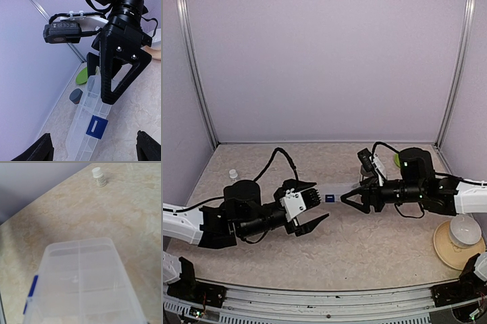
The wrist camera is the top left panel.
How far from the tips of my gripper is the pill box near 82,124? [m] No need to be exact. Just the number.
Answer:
0.08
